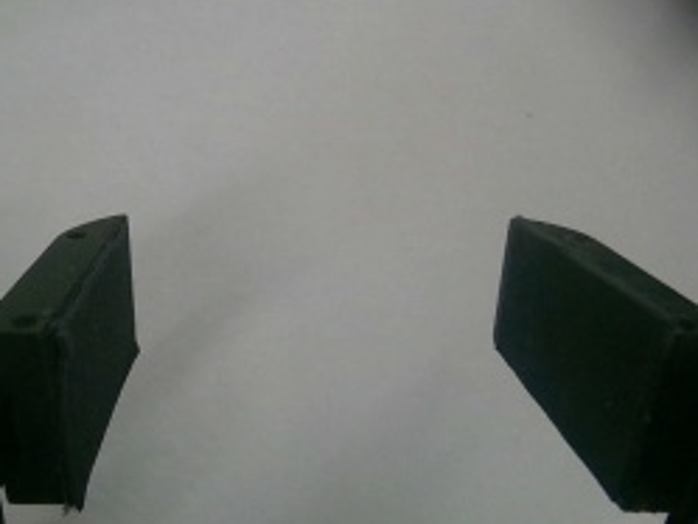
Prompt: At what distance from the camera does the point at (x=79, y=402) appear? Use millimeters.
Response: About 71 millimeters

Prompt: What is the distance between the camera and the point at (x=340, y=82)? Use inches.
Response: About 8.1 inches

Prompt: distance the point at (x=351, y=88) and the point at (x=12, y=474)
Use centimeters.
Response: About 16.8 centimeters

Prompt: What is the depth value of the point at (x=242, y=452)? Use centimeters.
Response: About 14.4 centimeters

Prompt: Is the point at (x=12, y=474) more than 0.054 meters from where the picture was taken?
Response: Yes

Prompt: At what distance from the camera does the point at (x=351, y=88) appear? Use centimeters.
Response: About 20.7 centimeters

